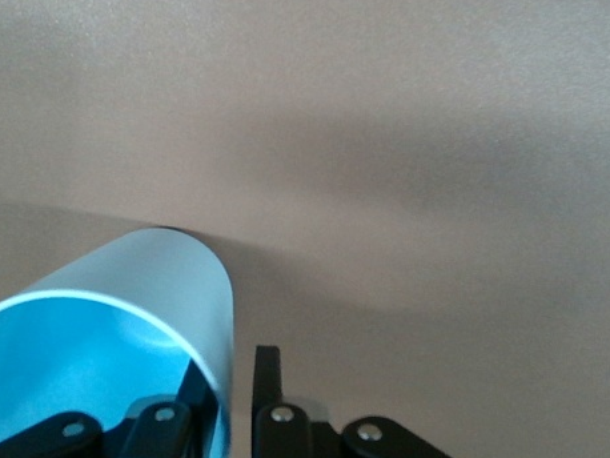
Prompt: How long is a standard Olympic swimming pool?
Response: An Olympic swimming pool is 50 metres long.

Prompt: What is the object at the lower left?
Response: It is a light blue cup, lying with its open end toward the camera.

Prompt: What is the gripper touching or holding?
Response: It has the wall of a blue cup between its fingers.

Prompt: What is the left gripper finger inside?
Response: The blue cup.

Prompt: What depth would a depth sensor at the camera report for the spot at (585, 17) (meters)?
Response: The spot at (585, 17) sits about 0.186 m away.

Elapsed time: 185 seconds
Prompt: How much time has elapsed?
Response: 185 seconds.

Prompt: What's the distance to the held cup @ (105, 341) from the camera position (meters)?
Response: It's roughly 0.202 m from the lens.

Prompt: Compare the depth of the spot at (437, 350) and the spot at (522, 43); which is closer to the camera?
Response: That would be the spot at (522, 43).

